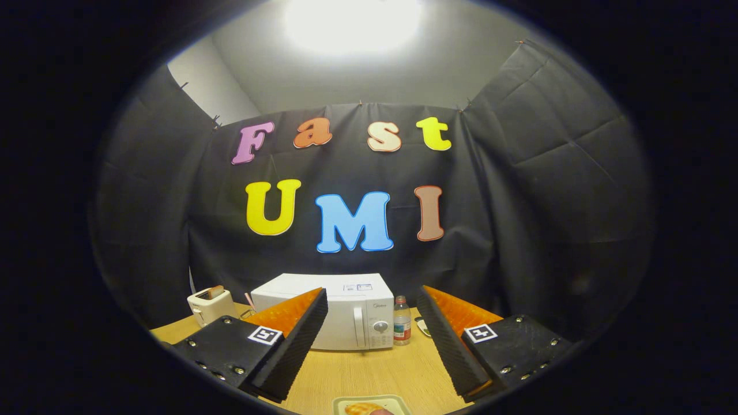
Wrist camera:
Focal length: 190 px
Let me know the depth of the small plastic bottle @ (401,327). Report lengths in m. Maybe 0.447 m.
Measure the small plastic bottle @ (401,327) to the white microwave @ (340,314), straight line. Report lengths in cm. The distance is about 18.5 cm.
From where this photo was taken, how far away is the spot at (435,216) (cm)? It's roughly 86.3 cm from the lens.
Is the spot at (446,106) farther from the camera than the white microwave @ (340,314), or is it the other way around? I'd go with the spot at (446,106).
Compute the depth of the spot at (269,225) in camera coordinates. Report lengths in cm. About 81.0 cm from the camera.
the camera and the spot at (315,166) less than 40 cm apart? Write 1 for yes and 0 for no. 0
